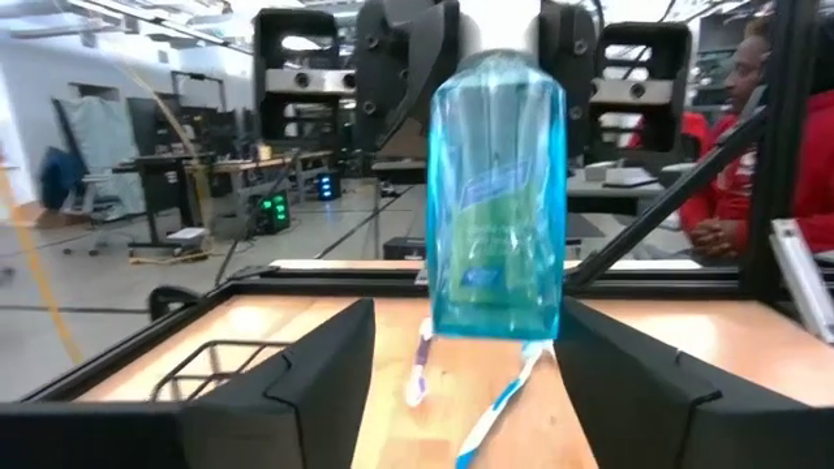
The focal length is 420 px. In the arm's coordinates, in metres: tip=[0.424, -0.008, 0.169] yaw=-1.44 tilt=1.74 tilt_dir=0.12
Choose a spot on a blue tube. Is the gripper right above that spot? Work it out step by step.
Blue tube: pixel (497, 196)
Where the gripper would land: (459, 312)
Error right in the image ≈ 0.010 m
Error up in the image ≈ -0.003 m
Image right, in the arm's axes = (cos(yaw), sin(yaw)) = (cos(-1.44), sin(-1.44)) = (0.130, -0.991)
Image up, in the arm's axes = (-sin(yaw), cos(yaw)) = (0.991, 0.130)
Move = error right * image right + error up * image up = 0.010 * (0.130, -0.991) + (-0.003) * (0.991, 0.130) = (-0.002, -0.010) m
Goal = tip + move = (0.424, -0.008) + (-0.002, -0.010) = (0.422, -0.018) m
Length of the move = sqrt((-0.002)^2 + (-0.010)^2) = 0.010 m
Lined up (within 0.02 m)? 0.010 < 0.02, so yes
